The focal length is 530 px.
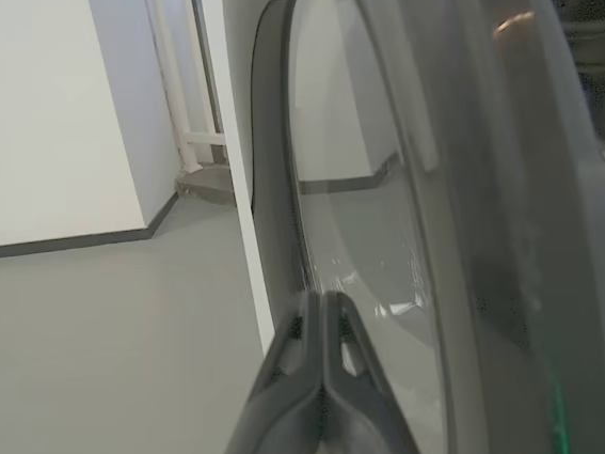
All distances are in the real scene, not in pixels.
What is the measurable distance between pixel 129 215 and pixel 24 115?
0.428 m

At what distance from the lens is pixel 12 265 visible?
1.689 metres

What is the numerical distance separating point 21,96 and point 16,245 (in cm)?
52.0

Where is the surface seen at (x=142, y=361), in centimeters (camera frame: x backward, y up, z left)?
(-105.7, -27.0, 32.2)

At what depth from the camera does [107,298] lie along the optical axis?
4.455 feet

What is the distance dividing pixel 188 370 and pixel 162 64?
118.9cm

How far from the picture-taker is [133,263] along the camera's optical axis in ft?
5.149

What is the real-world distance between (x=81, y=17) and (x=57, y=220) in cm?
65.9

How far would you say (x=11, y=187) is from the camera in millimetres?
1654

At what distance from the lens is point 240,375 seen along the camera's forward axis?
3.175 ft

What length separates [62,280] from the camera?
4.957 ft

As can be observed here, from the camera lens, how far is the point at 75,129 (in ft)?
5.258

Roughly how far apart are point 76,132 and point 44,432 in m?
0.992

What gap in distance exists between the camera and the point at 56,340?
119.2 centimetres

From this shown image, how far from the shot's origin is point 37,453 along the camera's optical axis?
84.3cm

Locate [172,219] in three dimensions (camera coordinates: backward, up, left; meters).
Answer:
(-1.912, 0.027, 0.475)

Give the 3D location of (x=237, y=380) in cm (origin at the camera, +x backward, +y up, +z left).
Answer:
(-95.6, -27.9, 11.8)
